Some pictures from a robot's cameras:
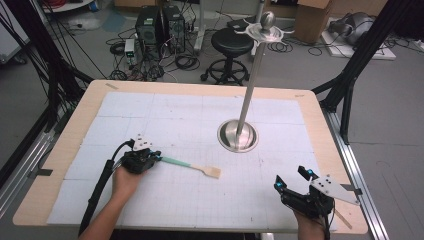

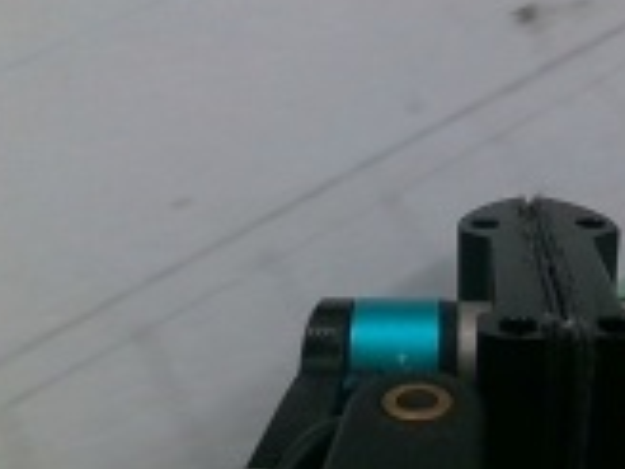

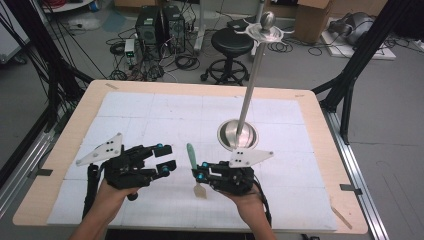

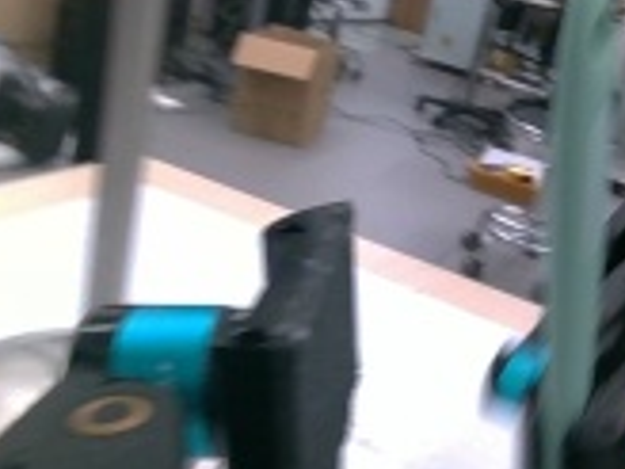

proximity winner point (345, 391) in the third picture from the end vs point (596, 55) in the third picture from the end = point (345, 391) in the third picture from the end
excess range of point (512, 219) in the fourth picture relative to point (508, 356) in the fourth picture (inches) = 96.2
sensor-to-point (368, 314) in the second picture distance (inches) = 3.0
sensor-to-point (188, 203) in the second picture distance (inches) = 5.1
